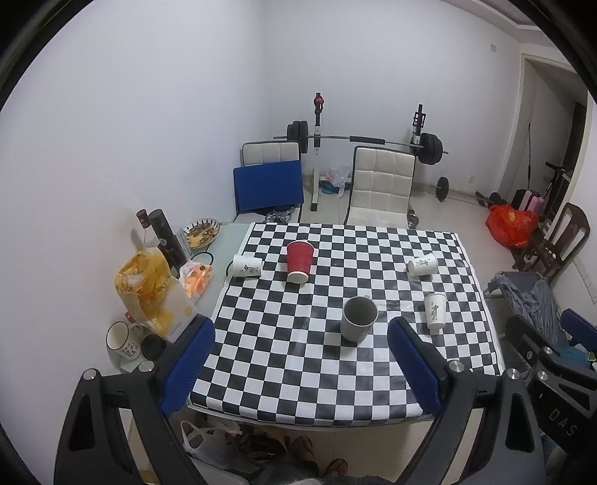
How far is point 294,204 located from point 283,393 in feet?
4.137

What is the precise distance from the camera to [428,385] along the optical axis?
7.0cm

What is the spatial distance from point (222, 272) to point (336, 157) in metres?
2.064

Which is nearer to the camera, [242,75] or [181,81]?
[181,81]

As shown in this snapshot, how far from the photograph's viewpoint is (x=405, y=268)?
0.736 meters

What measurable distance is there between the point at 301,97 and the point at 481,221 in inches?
98.41

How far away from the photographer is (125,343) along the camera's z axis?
1.523 ft

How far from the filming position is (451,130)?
1.938 m

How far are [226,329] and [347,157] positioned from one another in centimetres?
226.9

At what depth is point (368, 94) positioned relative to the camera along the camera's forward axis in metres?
1.842

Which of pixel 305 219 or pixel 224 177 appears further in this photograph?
pixel 305 219

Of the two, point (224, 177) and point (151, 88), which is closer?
point (151, 88)

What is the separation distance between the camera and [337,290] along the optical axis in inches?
27.13

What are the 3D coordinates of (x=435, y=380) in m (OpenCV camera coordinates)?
(0.052, 0.049, 0.067)

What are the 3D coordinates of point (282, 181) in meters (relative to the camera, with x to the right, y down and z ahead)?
(-0.116, -0.476, 1.461)

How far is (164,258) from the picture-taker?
1.508ft

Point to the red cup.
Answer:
[298,261]

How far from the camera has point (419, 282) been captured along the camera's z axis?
0.689 meters
